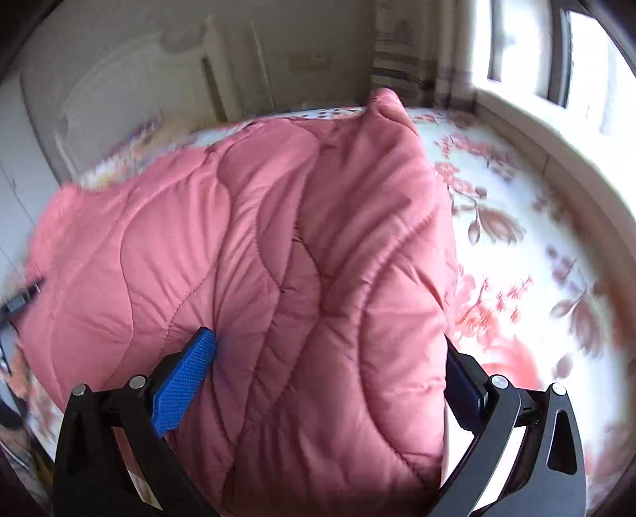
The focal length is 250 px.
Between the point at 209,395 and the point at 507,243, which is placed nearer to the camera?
the point at 209,395

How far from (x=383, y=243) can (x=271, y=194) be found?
3.00 inches

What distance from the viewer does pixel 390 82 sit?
622 millimetres

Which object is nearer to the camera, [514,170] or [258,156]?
[258,156]

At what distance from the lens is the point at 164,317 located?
4.26 inches

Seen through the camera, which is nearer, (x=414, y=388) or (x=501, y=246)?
(x=414, y=388)

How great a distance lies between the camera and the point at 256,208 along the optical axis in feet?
0.433

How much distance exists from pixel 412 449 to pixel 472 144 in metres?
0.364

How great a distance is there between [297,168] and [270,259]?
0.066m

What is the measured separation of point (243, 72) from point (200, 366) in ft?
3.959

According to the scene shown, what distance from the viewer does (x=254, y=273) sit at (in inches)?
4.39

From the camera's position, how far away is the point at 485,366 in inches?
4.28

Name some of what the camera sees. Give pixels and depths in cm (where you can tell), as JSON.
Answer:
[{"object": "comforter", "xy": [246, 239], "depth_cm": 12.2}, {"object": "window sill", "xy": [556, 151]}]

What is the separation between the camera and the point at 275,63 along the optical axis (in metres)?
0.807

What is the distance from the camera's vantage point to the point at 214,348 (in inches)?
3.94

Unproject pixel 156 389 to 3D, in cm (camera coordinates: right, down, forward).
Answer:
(-5.1, 4.0, 5.7)

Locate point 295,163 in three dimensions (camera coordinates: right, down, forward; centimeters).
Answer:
(-1.6, -6.3, 14.8)

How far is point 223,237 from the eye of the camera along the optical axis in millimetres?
126
